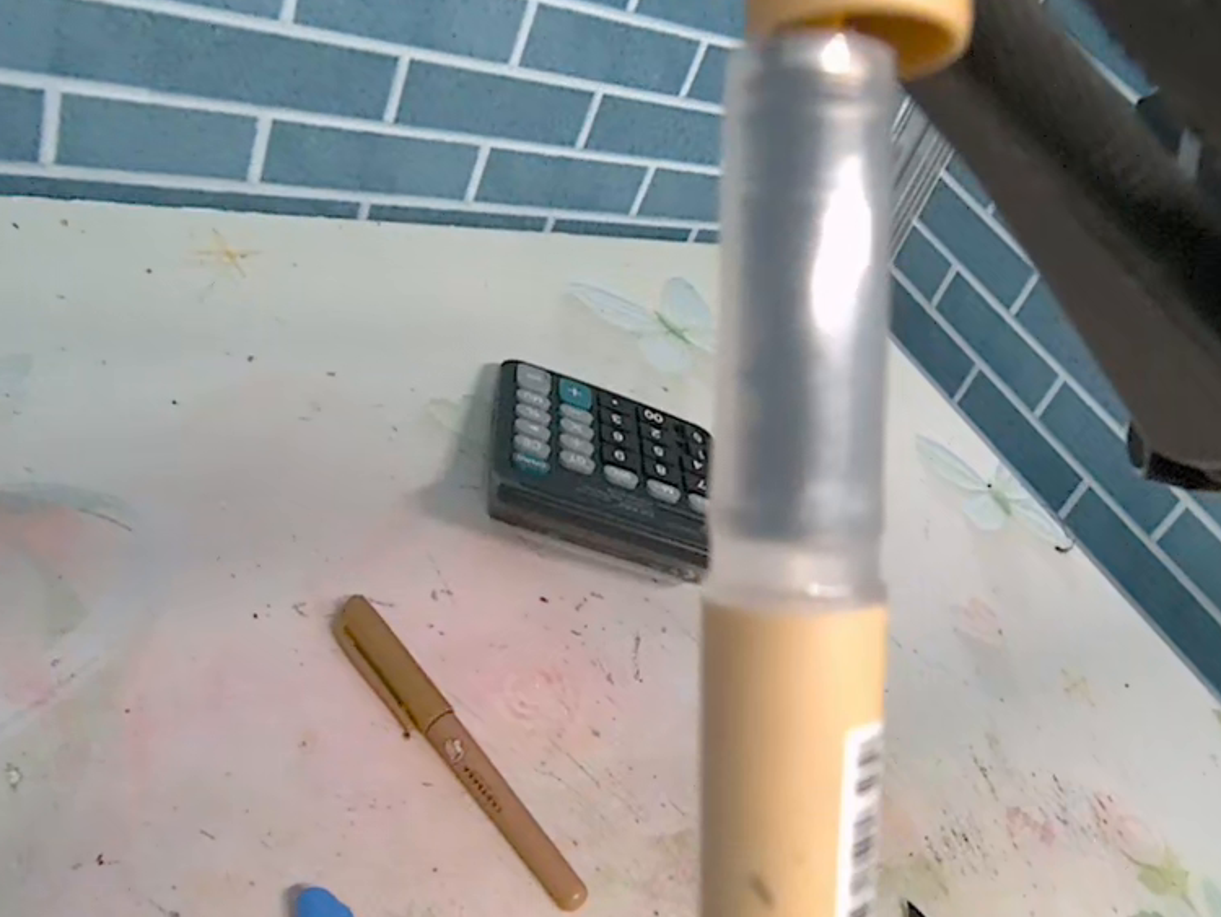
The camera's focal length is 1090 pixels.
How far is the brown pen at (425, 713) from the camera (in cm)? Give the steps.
Real size ≈ 13.8 cm
Edges: (341, 605), (575, 908)
Apparent size = √((575 - 341)² + (908 - 605)²) = 383 px
Distance from the camera = focal length · real size / apparent size = 1090 · 13.8 / 383 = 39.3 cm
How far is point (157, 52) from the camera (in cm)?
48.7
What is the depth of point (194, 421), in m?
0.45
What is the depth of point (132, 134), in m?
0.51
